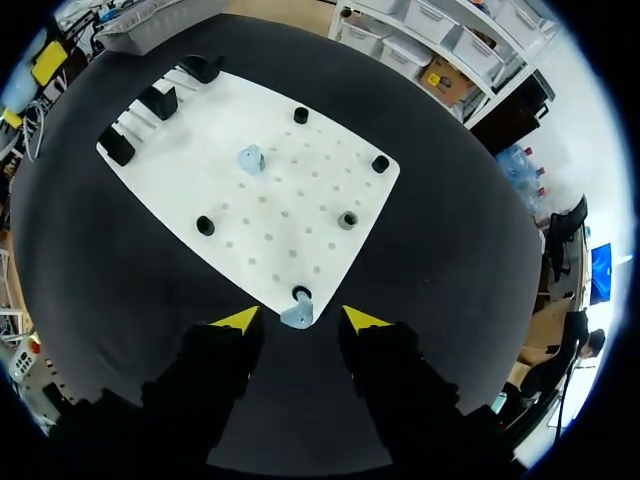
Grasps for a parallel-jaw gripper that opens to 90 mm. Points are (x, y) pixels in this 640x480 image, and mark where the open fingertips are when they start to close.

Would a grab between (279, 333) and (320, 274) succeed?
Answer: Yes

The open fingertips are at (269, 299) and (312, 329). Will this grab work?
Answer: Yes

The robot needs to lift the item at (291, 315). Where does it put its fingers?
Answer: [[273, 287], [323, 318]]

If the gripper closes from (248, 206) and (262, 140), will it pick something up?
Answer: Yes

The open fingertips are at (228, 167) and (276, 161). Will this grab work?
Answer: Yes

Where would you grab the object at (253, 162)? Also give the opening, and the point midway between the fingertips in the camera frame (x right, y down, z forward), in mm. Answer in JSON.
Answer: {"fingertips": [[231, 147], [281, 193]], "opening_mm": 56, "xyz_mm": [-38, -47, 145]}

